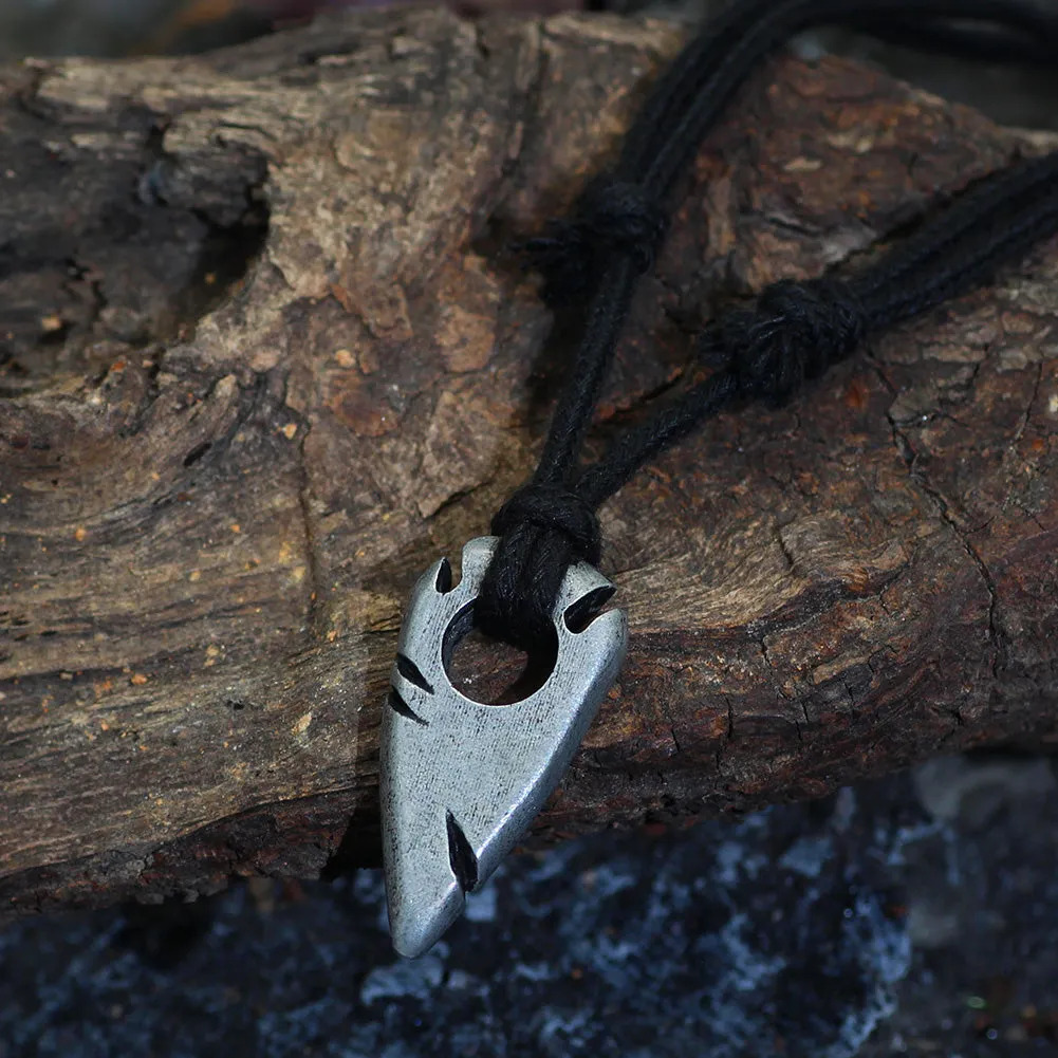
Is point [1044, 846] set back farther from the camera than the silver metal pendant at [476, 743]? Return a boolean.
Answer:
true
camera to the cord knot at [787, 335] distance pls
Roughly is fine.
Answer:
About 18 centimetres.
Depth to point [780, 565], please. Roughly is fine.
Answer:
Its depth is about 17 centimetres.
